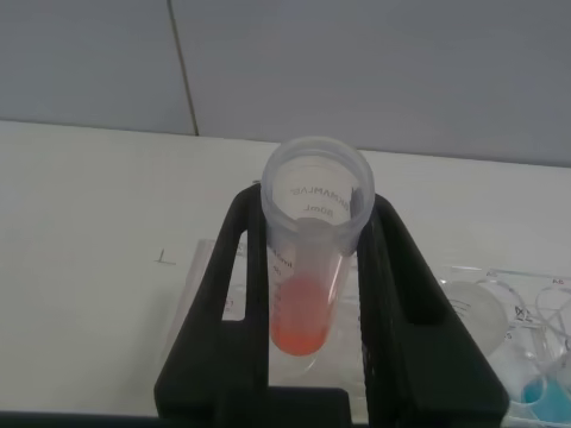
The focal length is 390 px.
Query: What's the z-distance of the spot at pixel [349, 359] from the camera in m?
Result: 0.253
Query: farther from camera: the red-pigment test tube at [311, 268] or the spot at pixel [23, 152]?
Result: spot at pixel [23, 152]
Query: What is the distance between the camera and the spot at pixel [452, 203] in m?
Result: 0.354
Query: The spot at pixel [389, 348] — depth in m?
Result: 0.078
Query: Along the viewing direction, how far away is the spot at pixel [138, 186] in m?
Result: 0.370
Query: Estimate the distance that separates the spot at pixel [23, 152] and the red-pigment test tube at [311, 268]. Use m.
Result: 0.411
